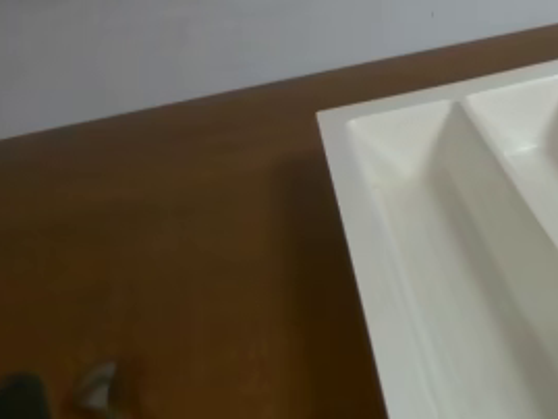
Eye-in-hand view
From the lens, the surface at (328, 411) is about thirty-one centimetres away.
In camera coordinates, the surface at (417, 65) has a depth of fifty-eight centimetres.
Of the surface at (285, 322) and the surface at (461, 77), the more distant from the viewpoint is the surface at (461, 77).
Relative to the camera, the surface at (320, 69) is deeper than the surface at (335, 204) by eighteen centimetres.
